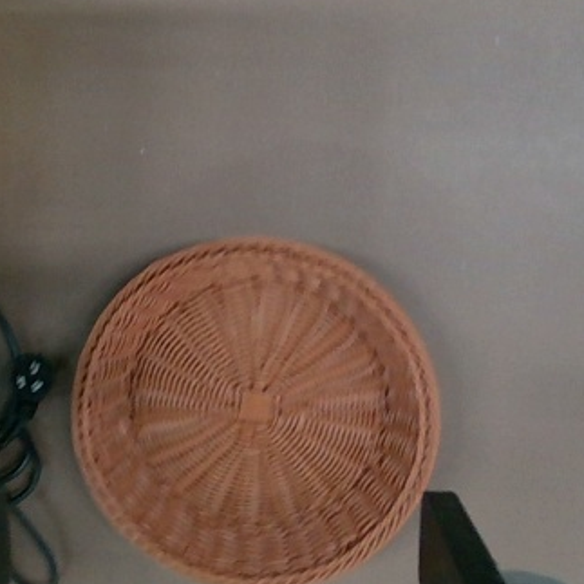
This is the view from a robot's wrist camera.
Q1. How far would my fingertips travel in a straight line to get to the round reddish-brown basket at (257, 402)? Round it.
A1. 43 centimetres in a straight line.

